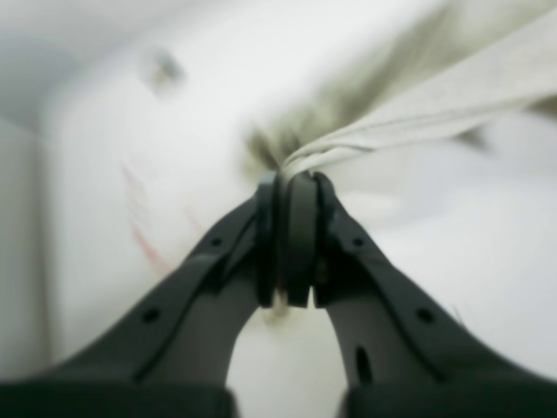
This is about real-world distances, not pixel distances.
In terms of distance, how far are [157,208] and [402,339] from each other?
0.373 metres

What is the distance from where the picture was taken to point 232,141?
376 millimetres

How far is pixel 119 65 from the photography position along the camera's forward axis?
489 millimetres

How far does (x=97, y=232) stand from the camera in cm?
41.5

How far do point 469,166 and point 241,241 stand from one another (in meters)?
0.262

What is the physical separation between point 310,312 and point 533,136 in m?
0.246

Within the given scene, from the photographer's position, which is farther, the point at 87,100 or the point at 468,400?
the point at 87,100

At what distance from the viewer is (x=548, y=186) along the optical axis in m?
0.246

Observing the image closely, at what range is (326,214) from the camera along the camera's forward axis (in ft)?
0.315

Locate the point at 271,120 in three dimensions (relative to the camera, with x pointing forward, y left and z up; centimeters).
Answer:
(36.3, 0.8, 10.1)

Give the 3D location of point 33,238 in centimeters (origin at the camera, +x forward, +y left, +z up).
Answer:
(57.3, 43.3, -5.2)

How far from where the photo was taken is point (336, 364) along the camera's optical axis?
277 mm

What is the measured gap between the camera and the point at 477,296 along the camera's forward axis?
0.818 feet

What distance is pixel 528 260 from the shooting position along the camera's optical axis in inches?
9.53

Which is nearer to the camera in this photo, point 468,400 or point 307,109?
point 468,400

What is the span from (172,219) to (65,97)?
0.321 metres

